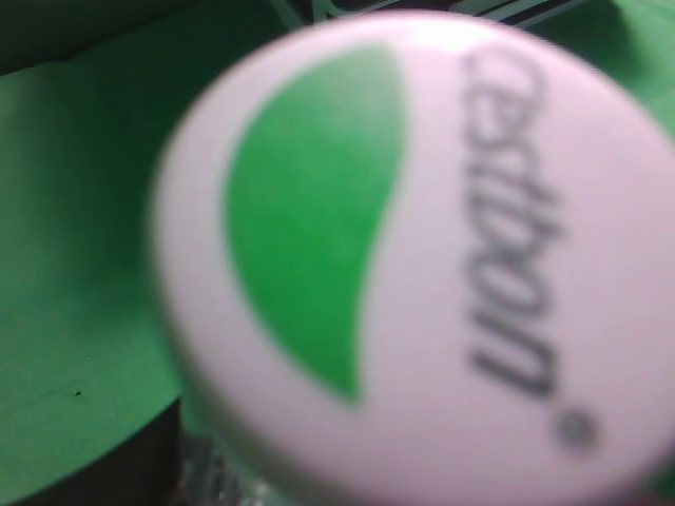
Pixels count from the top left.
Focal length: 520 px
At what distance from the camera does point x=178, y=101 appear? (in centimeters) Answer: 54.8 centimeters
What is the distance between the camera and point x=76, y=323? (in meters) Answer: 0.420 meters
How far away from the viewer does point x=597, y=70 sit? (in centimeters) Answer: 52.8 centimeters
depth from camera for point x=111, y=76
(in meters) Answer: 0.575 meters
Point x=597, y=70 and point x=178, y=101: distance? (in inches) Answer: 16.9 inches
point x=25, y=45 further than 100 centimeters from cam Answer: no
